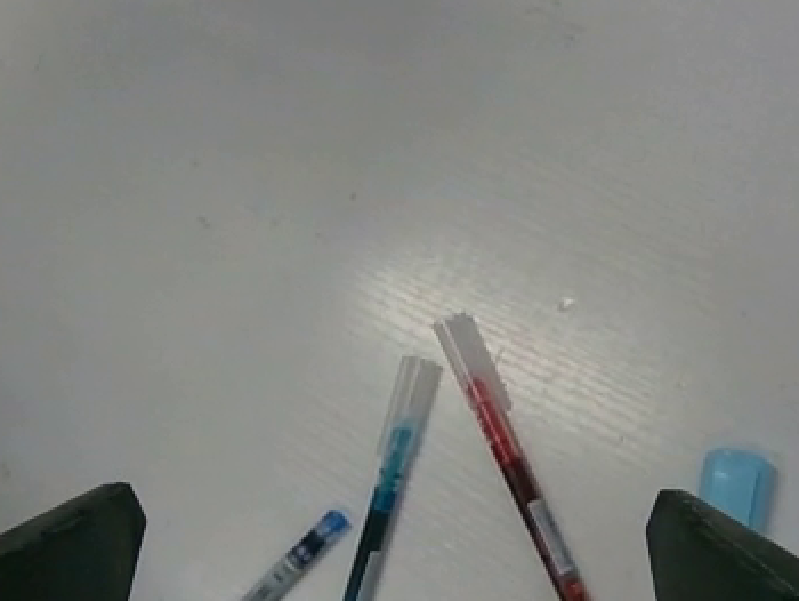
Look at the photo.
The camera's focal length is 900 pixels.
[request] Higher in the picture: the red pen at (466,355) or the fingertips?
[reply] the red pen at (466,355)
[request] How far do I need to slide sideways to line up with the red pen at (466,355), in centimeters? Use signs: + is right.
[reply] 2.2
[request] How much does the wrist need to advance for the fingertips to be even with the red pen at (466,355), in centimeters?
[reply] 16.6
